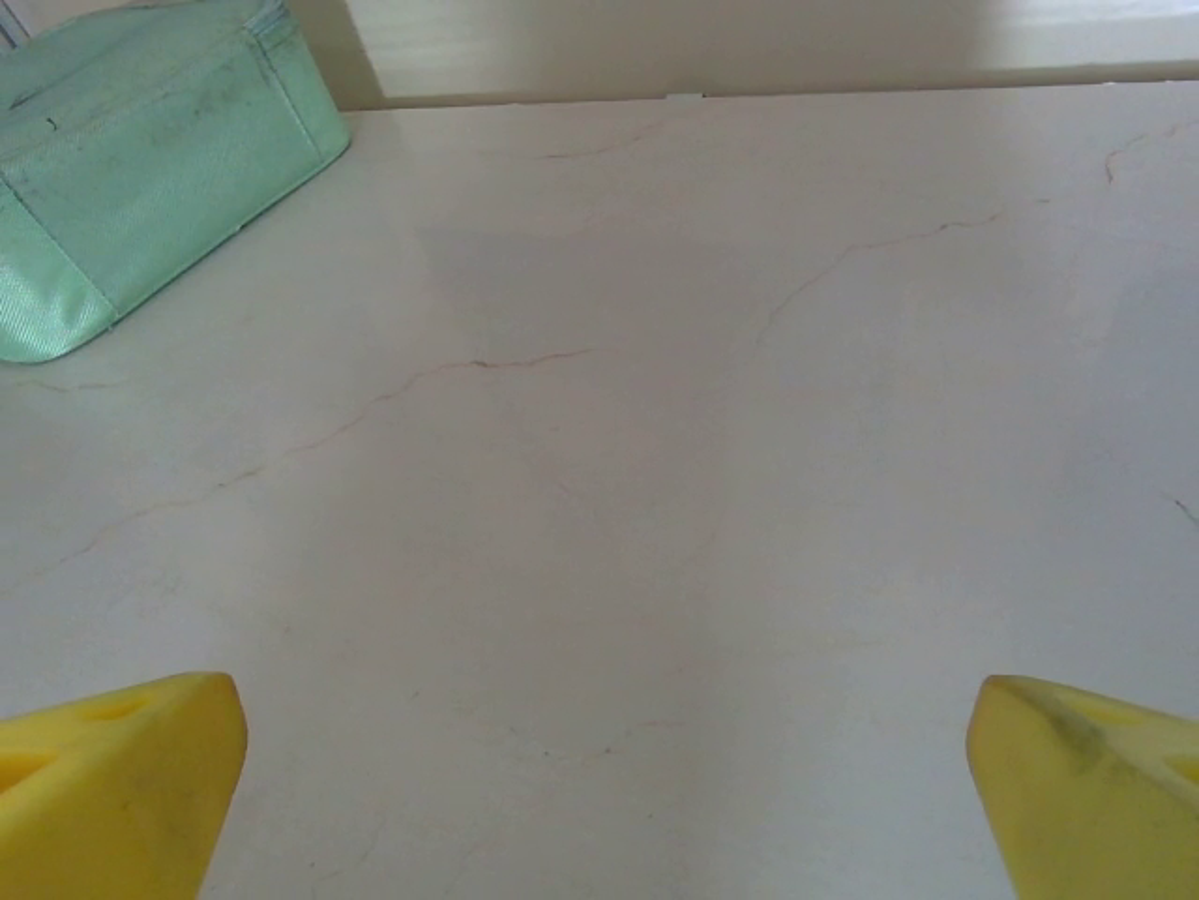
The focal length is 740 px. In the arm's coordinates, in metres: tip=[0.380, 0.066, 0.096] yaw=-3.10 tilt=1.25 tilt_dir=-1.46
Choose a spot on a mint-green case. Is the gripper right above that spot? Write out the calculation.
Mint-green case: pixel (160, 122)
Going straight down, the gripper lands at: (687, 882)
Offset right in the image ≈ -0.238 m
Offset up in the image ≈ 0.343 m
Image right, in the arm's axes = (cos(yaw), sin(yaw)) = (cos(-3.10), sin(-3.10)) = (-0.999, -0.042)
Image up, in the arm's axes = (-sin(yaw), cos(yaw)) = (0.042, -0.999)
Move = offset right × image right + offset up × image up = -0.238 × (-0.999, -0.042) + 0.343 × (0.042, -0.999) = (0.252, -0.333) m
Goal = tip + move = (0.380, 0.066) + (0.252, -0.333) = (0.632, -0.267) m
Length of the move = √(0.252² + (-0.333)²) = 0.418 m
Lined up (within 0.02 m)? 0.418 ≥ 0.02, so no
